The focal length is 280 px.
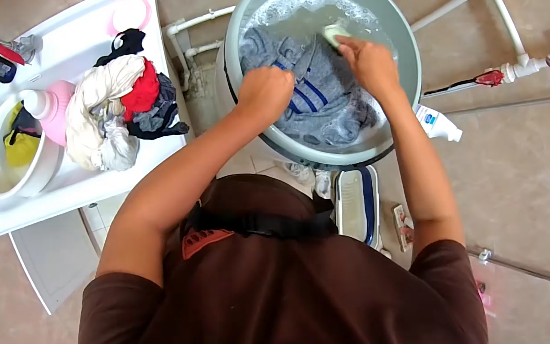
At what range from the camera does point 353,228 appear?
1592mm

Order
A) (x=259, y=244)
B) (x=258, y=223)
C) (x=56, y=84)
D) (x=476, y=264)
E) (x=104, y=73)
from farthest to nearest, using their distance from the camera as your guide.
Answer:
(x=476, y=264) → (x=56, y=84) → (x=104, y=73) → (x=258, y=223) → (x=259, y=244)

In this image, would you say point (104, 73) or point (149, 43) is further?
point (149, 43)

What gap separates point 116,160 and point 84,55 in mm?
328

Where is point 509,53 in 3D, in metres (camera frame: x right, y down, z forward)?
(0.629, -0.301, 0.484)

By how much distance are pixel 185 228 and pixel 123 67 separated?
35.0 centimetres

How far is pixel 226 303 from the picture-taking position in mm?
242

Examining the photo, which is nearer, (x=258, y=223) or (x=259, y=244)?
(x=259, y=244)

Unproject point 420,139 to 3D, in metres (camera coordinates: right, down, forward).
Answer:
(0.214, -0.045, 0.364)

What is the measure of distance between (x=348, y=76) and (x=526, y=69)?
0.480m

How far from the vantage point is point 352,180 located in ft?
5.056

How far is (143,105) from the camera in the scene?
0.537 m

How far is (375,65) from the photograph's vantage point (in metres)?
0.387

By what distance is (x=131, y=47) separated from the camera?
0.518 metres

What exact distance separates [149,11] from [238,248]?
0.579 meters

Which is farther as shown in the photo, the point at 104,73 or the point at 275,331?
the point at 104,73

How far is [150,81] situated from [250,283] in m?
0.451

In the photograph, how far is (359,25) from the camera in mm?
548

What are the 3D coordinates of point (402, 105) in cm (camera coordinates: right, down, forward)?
(19.3, -9.8, 37.7)

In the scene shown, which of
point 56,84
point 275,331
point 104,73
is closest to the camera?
point 275,331

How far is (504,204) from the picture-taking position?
667 millimetres

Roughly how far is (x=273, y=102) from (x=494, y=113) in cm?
68.5

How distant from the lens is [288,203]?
427 millimetres
